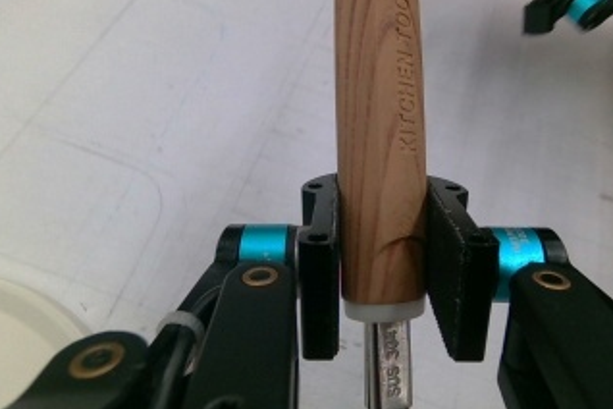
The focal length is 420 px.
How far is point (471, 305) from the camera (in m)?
0.066
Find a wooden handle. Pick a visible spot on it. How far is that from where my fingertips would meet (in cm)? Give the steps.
Where the fingertips would meet: at (377, 220), depth ≈ 11.4 cm
Wooden handle: at (378, 81), depth ≈ 8.0 cm
Forward = object depth - fingertip depth = 8.0 - 11.4 = -3.4 cm
Right of the fingertips ≈ -0.2 cm
Down from the fingertips ≈ -2.9 cm
Distance = √(forward² + right² + down²) = √((-3.4)² + (-0.2)² + (-2.9)²) = 4.5 cm
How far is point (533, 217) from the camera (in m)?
0.266
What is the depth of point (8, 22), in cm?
27.3
